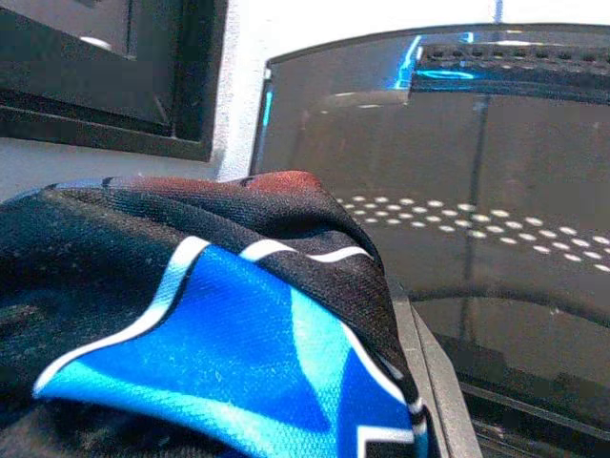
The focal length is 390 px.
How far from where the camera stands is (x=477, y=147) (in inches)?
11.52

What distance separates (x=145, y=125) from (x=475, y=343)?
17.19 inches

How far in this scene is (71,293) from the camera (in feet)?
0.208

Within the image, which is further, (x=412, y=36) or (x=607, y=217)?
(x=412, y=36)

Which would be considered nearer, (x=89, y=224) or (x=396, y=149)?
(x=89, y=224)

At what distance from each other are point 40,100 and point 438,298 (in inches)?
15.85

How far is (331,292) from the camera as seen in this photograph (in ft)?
0.216

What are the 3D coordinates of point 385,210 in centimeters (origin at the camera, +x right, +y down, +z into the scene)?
(6.7, -1.2, 32.4)

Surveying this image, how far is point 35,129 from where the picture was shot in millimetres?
332

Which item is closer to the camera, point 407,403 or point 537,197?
point 407,403

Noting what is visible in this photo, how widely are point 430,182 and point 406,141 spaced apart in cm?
3.9

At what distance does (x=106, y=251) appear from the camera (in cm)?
6.3

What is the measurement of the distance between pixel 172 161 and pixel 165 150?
2.9 cm

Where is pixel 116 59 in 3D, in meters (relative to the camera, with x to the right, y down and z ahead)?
(-0.220, -0.192, 0.447)

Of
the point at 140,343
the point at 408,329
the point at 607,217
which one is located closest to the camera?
the point at 140,343

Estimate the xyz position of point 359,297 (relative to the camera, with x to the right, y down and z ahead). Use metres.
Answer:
(0.010, 0.013, 0.068)

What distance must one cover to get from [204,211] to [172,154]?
1.475ft

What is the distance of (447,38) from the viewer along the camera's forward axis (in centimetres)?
30.4

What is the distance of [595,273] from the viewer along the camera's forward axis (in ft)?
0.875

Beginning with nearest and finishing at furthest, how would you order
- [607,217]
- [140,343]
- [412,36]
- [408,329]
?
[140,343]
[408,329]
[607,217]
[412,36]

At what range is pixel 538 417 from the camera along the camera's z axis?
280 mm

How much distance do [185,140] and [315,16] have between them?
24.8cm

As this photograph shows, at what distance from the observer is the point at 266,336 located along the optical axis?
6.1 cm
